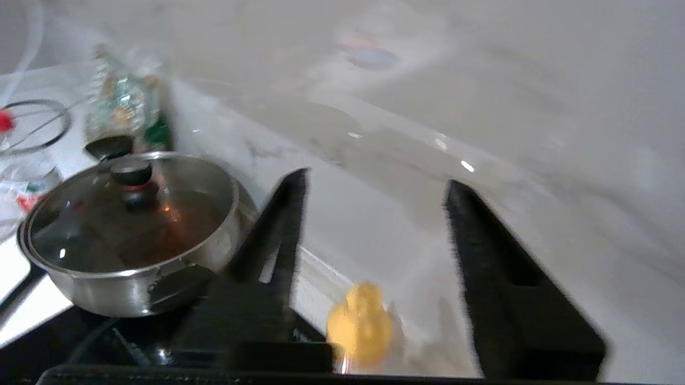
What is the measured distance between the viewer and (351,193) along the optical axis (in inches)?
17.61

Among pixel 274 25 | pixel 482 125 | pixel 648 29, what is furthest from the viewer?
pixel 274 25

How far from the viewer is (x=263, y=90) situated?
484mm

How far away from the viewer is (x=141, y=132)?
632mm

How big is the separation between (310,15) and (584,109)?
294 mm

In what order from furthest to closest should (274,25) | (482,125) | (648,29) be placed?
(274,25)
(482,125)
(648,29)

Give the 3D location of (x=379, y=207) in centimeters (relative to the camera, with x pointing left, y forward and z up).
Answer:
(-4.4, 42.4, -1.3)

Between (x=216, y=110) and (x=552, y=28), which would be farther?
(x=216, y=110)

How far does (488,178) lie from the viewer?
1.081 feet

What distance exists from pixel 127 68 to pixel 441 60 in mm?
660

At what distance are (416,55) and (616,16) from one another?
15.3cm

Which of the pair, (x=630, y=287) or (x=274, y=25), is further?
(x=274, y=25)

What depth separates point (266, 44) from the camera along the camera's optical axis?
1.475 feet

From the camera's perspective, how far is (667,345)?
0.293 m

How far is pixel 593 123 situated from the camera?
10.45 inches

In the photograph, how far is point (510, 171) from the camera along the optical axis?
31.6 centimetres

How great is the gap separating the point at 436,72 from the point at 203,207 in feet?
1.301

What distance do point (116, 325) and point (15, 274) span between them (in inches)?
7.84

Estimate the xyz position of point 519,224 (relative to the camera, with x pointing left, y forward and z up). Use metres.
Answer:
(-0.167, 0.326, -0.027)

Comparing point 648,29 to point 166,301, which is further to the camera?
point 166,301

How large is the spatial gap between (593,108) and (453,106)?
0.111m

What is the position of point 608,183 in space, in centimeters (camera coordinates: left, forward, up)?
(-21.2, 27.3, 1.0)

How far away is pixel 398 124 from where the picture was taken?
372 millimetres
